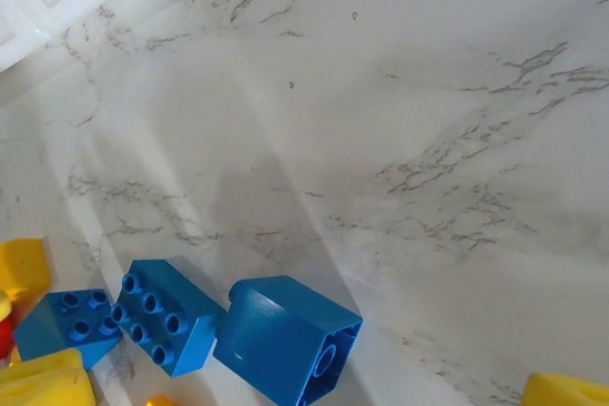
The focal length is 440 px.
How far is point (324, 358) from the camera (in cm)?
15.2
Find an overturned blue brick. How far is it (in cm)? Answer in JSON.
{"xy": [286, 341], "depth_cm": 14.5}
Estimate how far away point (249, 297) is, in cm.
15.3
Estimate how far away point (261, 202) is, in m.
0.191
